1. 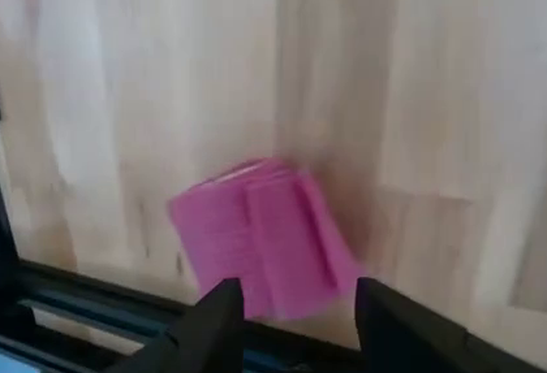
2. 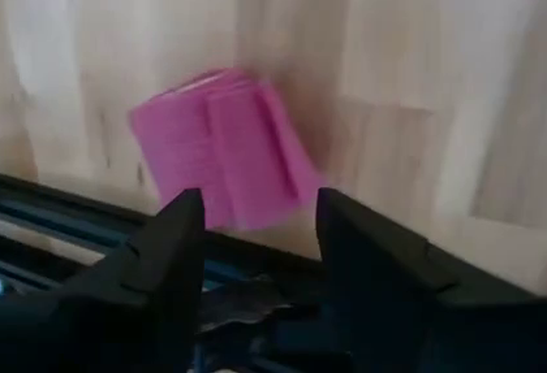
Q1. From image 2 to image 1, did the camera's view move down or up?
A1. Up

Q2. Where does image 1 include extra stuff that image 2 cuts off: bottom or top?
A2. Top

